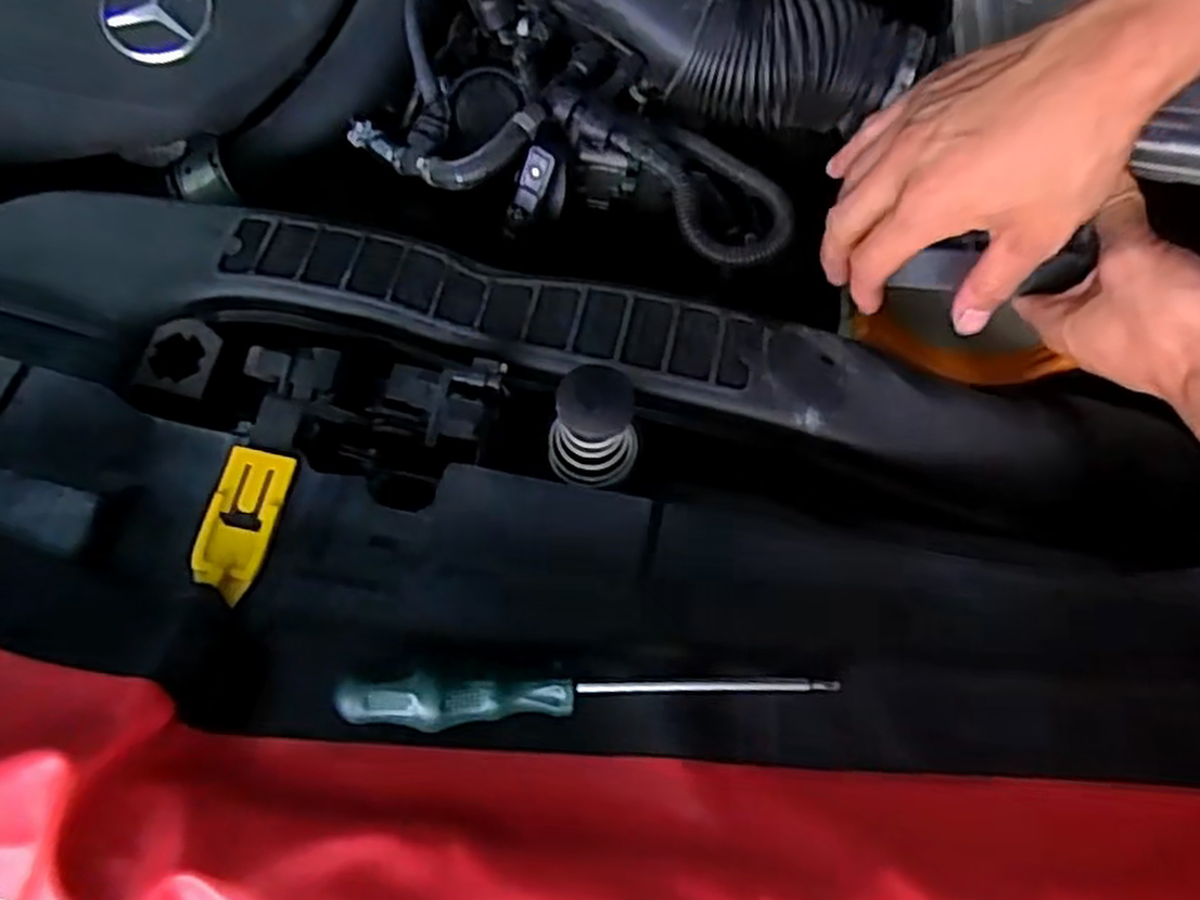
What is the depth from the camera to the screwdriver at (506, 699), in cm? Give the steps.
Edges: (336, 686), (840, 686)
Physical span across the view: about 18.3 cm
Apparent span = 840 - 336 = 504 px
Focal length: about 860 px
Distance from the camera = focal length * physical span / apparent span = 860 * 18.3 / 504 = 31.2 cm
